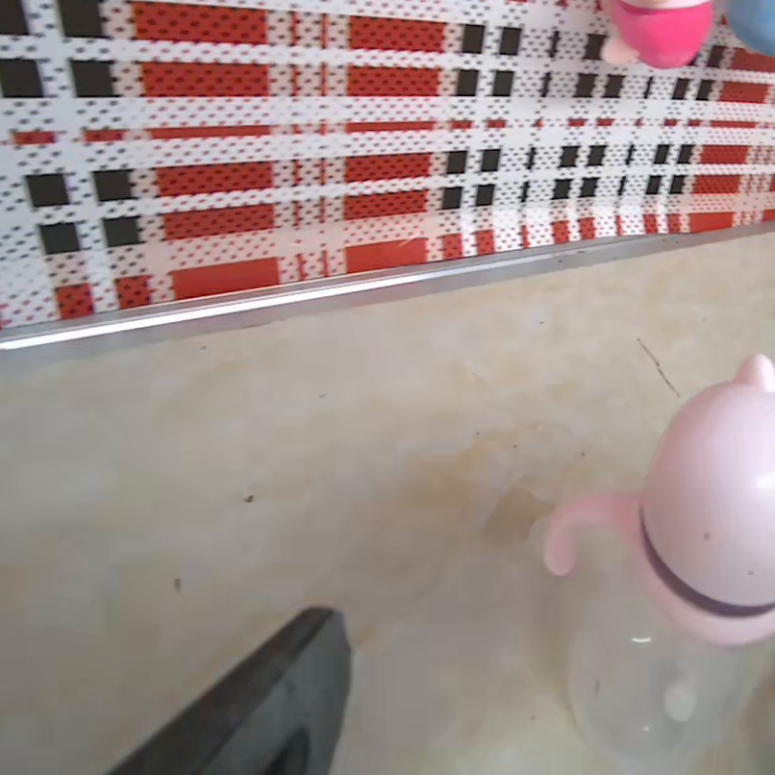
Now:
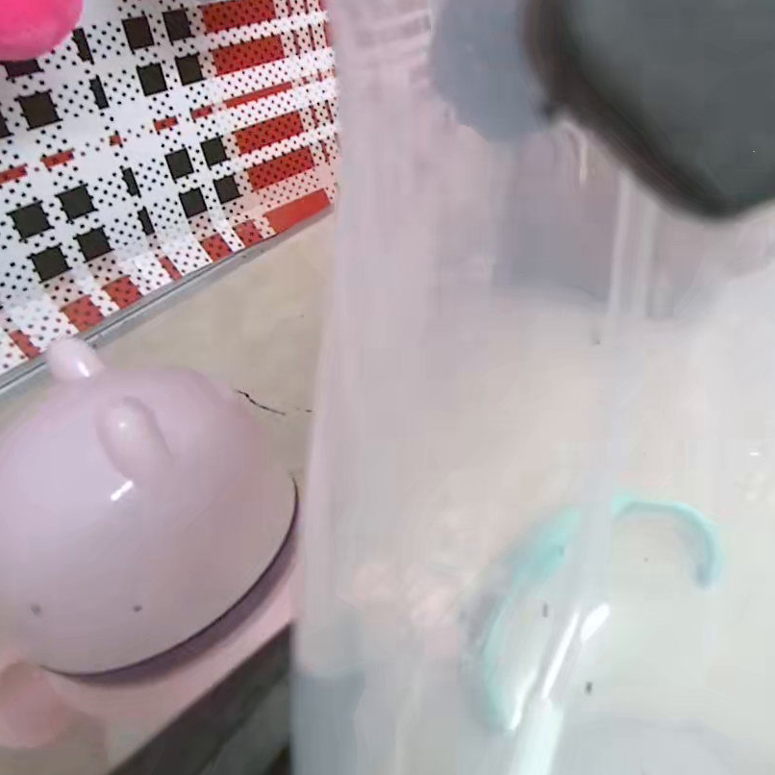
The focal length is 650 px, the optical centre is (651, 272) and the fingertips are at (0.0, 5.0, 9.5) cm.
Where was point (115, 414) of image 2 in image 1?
out of view
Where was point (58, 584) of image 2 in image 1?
[733, 531]
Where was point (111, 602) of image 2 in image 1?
[743, 560]
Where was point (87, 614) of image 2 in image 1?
[727, 558]
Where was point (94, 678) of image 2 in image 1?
[681, 589]
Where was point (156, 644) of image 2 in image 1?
[734, 597]
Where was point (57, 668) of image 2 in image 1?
[670, 569]
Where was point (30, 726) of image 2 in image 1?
[560, 559]
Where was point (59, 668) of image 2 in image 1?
[672, 570]
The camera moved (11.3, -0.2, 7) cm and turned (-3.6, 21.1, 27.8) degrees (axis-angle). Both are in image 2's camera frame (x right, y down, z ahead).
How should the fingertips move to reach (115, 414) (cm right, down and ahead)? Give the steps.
Same point in image 1: out of view, so can't triangulate
Estimated depth ≈ 14.8 cm
Right of the camera ≈ -12.3 cm
Down from the camera ≈ 3.0 cm
Offset = (right, down, depth) − fingertips = (-12.3, 3.0, 14.8) − (0.0, 5.0, 9.5) = (-12.3, -2.0, 5.3) cm
Would closing now pinch that exact spot? no
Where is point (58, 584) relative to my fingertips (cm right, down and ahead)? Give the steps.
Same point in image 1: (733, 531)
Lens distortion: small
Corrected for the turn = (733, 531) rotated by (3.6, -21.1, -27.8) degrees = (601, 474)
Parallax in x = 601 − 58 = 543 px
Pixels from centre = 601 − 651 = -50 px
Depth = (focal length × move right − pixels from centre × move ahead) / parallax = (650 × 11.3 − (-50) × 7) / 543 = (7345 − (-350)) / 543 = 7695 / 543 = 14.2 cm
Right of the camera ≈ -13.0 cm
Down from the camera ≈ 6.4 cm
Offset = (right, down, depth) − fingertips = (-13.0, 6.4, 14.2) − (0.0, 5.0, 9.5) = (-13.0, 1.4, 4.7) cm
Would closing now pinch that exact spot? no
